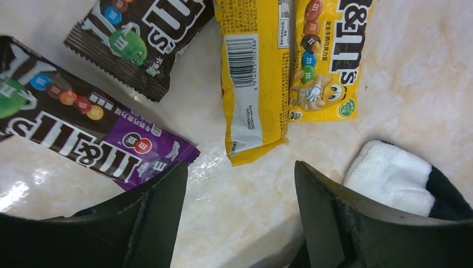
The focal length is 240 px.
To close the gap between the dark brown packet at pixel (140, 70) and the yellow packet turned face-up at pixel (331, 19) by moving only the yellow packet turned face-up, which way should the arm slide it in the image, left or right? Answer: Left.
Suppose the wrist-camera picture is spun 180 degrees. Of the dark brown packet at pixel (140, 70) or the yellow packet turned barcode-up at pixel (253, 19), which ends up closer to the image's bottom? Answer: The yellow packet turned barcode-up.
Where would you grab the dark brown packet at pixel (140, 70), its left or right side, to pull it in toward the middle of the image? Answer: Right.
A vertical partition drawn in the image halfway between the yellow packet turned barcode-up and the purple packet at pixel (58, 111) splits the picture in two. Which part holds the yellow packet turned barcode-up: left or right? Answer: Right.
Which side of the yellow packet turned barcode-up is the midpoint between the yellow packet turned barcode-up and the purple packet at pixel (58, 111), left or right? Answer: Left.
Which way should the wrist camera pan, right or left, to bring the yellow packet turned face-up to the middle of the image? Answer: Right.
